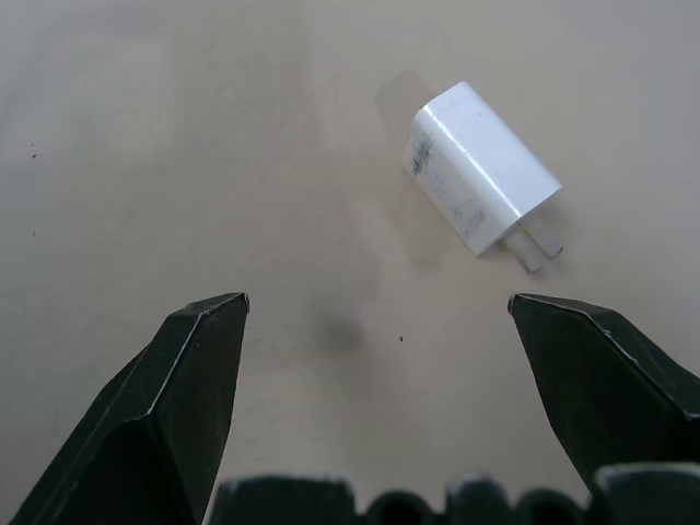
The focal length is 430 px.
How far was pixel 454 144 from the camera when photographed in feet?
0.337

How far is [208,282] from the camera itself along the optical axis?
111mm

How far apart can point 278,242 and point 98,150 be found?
5.9 cm

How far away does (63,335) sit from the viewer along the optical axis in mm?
106

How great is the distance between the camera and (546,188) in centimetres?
9.3

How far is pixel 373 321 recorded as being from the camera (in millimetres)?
112

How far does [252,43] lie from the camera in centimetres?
13.5

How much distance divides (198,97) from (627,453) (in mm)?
133

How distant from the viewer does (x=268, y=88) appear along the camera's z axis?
0.131 meters

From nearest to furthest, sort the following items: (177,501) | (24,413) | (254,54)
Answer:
(177,501), (24,413), (254,54)

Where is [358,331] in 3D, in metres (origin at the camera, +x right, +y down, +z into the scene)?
(0.004, 0.018, 0.111)

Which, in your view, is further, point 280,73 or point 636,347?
point 280,73

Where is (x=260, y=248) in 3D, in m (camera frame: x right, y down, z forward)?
(-0.022, -0.003, 0.116)

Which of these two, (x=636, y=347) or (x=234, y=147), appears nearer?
(x=636, y=347)

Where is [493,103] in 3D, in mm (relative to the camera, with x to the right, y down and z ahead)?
(46, -48, 131)

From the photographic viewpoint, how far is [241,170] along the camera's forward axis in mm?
123

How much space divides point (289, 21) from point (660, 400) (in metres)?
0.139

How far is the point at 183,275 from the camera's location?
111 mm

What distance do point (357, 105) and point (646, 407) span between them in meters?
0.106

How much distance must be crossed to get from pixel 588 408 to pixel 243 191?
0.316ft

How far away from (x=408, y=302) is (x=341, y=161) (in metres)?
0.045

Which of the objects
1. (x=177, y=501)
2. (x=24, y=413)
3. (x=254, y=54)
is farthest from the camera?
(x=254, y=54)

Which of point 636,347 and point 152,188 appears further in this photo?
point 152,188
